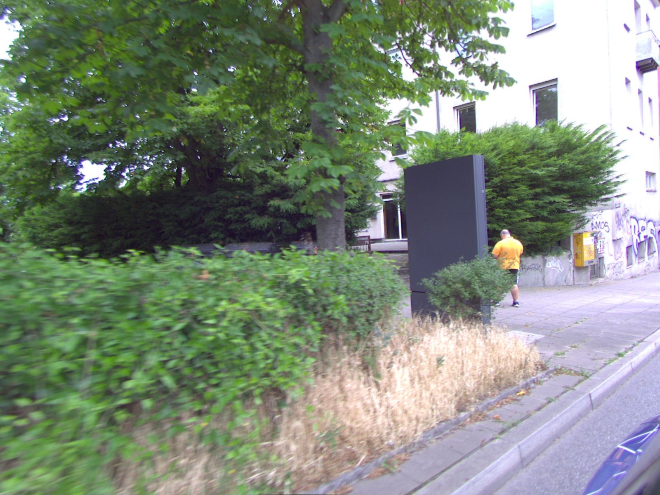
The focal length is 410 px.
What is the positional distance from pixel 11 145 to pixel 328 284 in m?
8.37

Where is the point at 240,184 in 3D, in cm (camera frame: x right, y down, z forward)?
(-247, -167, 1112)

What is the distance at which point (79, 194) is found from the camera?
43.1 feet

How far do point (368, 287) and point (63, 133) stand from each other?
8523mm

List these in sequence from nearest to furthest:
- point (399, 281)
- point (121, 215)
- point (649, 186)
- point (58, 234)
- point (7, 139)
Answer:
point (399, 281), point (7, 139), point (121, 215), point (58, 234), point (649, 186)

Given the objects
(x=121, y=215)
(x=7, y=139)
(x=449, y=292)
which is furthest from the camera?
(x=121, y=215)

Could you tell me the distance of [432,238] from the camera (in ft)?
21.0

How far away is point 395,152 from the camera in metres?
4.12

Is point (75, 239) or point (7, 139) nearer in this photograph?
point (7, 139)

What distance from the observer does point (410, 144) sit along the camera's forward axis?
3.84 meters

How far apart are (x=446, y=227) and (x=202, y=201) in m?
7.05

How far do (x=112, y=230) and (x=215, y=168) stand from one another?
12.8ft

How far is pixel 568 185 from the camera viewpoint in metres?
11.8

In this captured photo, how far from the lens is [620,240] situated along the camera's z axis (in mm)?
15145

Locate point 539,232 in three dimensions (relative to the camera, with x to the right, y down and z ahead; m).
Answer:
(5.96, -0.40, 12.16)

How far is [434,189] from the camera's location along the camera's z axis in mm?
6287

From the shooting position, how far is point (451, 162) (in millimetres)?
6032

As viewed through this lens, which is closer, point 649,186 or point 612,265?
point 612,265

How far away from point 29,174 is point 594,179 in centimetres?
1496

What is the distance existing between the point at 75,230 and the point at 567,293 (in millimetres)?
14070

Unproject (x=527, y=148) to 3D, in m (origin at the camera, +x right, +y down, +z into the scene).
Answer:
(5.53, -2.68, 11.91)

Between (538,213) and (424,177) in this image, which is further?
(538,213)

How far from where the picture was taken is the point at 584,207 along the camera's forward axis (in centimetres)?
1302
